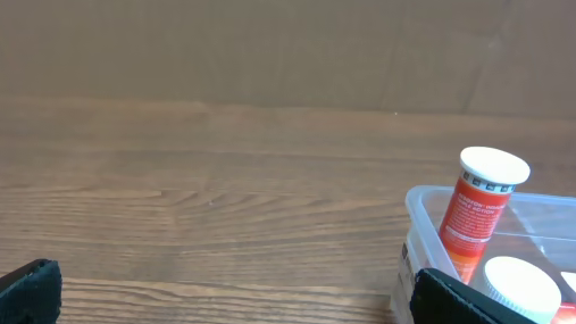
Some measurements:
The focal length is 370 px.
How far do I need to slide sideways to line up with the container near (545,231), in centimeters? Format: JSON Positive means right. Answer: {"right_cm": 22.4}
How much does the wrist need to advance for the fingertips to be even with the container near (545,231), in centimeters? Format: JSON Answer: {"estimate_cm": 14.0}
